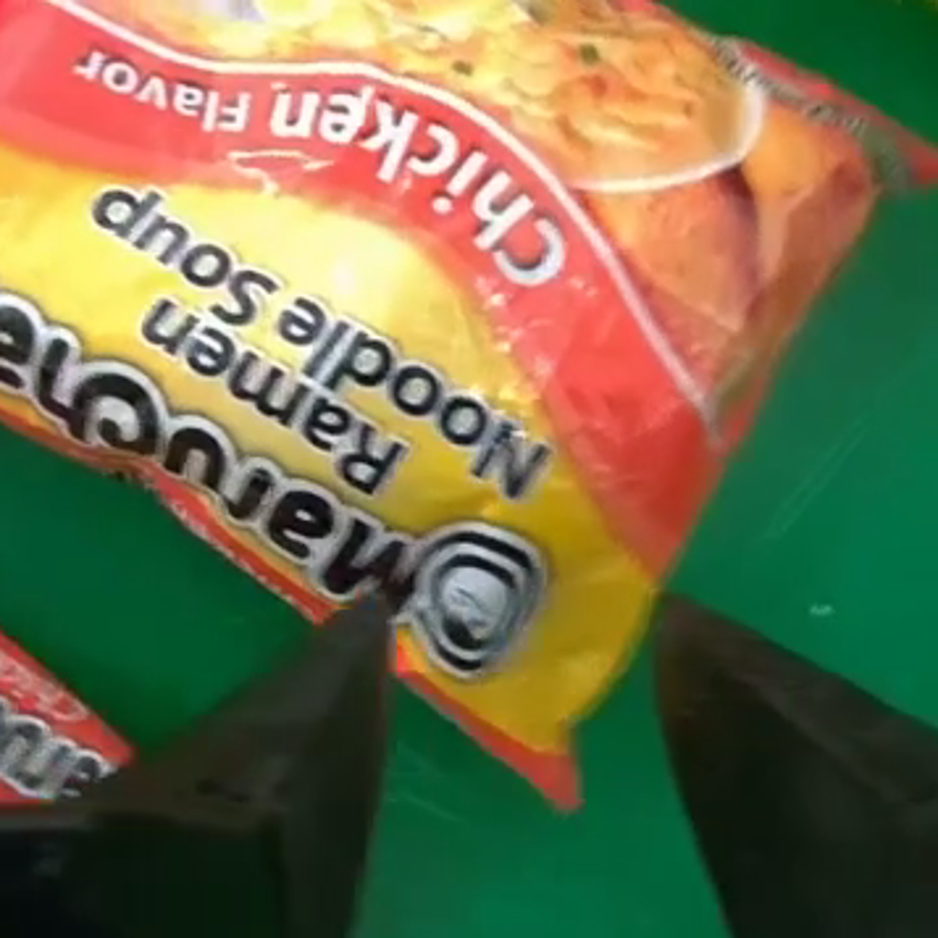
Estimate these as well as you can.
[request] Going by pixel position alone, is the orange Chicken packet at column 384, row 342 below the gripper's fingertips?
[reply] No.
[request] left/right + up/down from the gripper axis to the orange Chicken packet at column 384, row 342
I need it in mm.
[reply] Shift 18 millimetres to the left and 35 millimetres up.
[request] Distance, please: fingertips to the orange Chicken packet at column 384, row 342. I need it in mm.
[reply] I'd put it at 41 millimetres.
